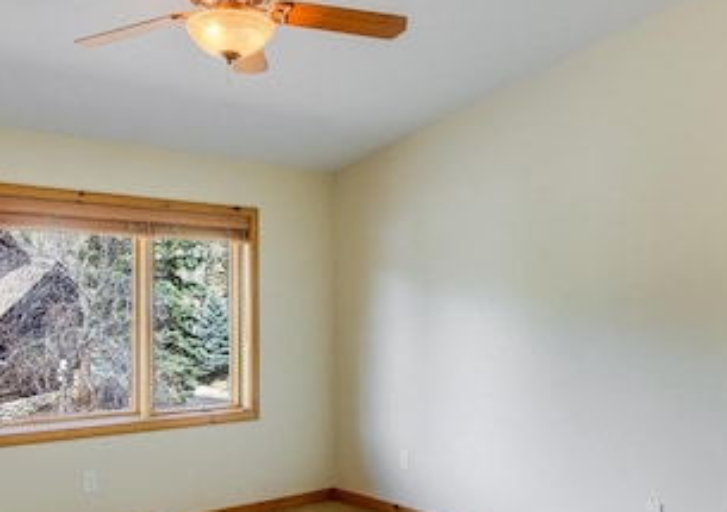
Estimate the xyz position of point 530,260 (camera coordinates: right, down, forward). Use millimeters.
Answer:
(890, 31, 4408)

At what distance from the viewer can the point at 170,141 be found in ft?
14.9

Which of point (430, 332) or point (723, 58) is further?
point (430, 332)

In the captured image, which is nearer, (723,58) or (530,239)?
(723,58)

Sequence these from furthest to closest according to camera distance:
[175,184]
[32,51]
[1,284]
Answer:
[175,184] > [1,284] > [32,51]

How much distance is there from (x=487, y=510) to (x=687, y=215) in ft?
6.45

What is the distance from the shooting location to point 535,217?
4403mm

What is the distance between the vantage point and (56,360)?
4.22 meters

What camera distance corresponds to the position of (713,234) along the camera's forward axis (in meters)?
3.72

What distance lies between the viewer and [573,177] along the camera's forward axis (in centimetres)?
424

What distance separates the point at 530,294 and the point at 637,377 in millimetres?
720

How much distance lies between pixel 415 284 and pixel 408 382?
627mm

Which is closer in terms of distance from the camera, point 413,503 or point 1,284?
point 1,284

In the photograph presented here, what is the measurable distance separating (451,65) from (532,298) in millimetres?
1329

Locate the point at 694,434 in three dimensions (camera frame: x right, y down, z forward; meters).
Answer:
(1.49, 0.82, 3.74)

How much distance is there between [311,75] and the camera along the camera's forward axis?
13.1 ft

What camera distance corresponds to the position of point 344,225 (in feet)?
18.0

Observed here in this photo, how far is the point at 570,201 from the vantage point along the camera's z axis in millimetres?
4251

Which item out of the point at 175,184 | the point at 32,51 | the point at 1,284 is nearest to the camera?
the point at 32,51

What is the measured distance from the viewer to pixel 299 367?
5330 mm

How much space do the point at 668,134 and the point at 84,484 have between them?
3518 mm

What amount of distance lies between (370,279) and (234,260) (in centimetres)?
93

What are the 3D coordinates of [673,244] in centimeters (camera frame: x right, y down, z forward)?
(143, -5, 386)
